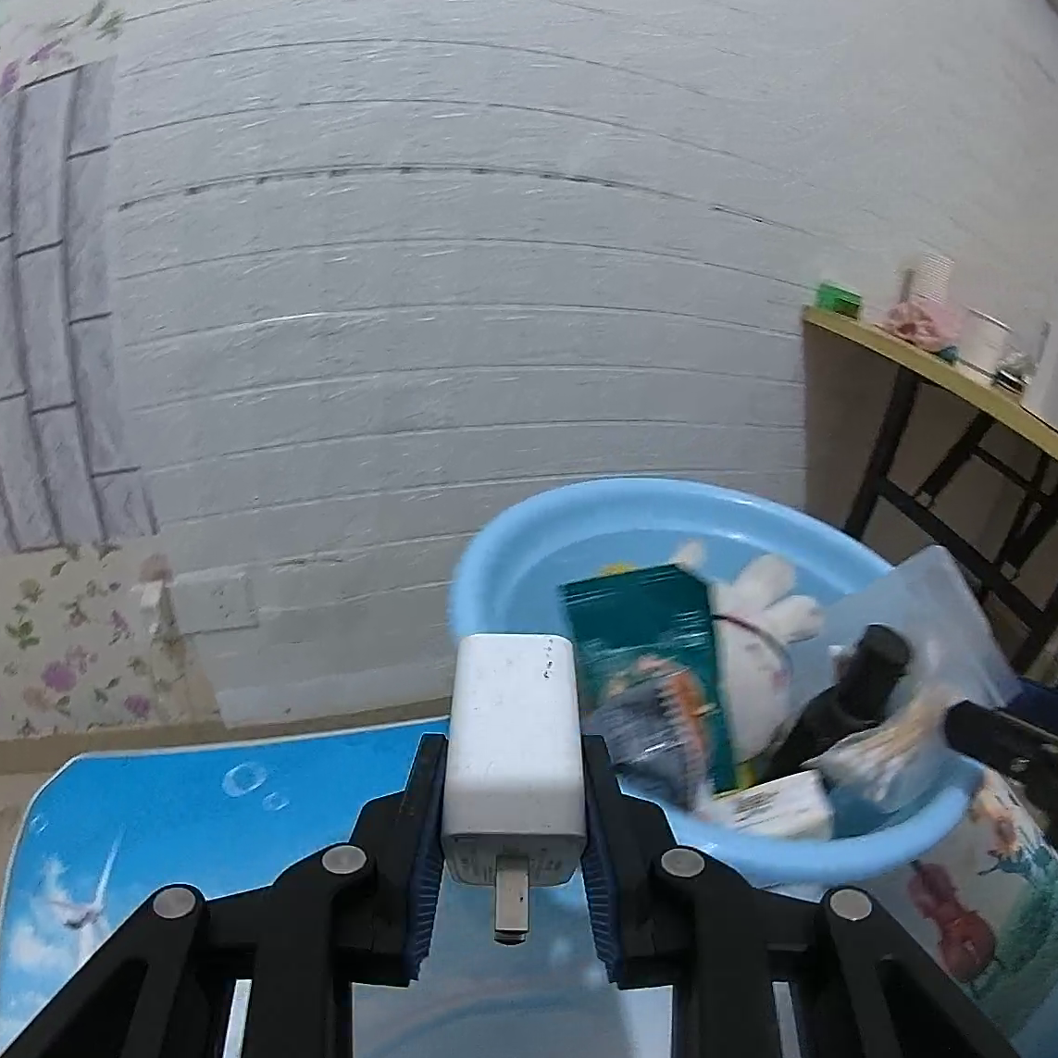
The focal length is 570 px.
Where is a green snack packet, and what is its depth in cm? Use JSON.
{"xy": [641, 626], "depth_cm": 18.4}
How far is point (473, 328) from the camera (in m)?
0.577
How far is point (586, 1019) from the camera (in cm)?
17.3
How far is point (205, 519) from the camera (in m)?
0.618
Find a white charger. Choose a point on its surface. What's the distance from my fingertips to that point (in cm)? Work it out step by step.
Where the fingertips would meet: pixel (506, 752), depth ≈ 13.1 cm
White charger: pixel (512, 777), depth ≈ 9.7 cm
Ahead = object depth - fingertip depth = 9.7 - 13.1 = -3.4 cm
Right of the fingertips ≈ 0.1 cm
Down from the fingertips ≈ -0.4 cm
Total distance = √(ahead² + right² + down²) = √((-3.4)² + 0.1² + (-0.4)²) = 3.4 cm
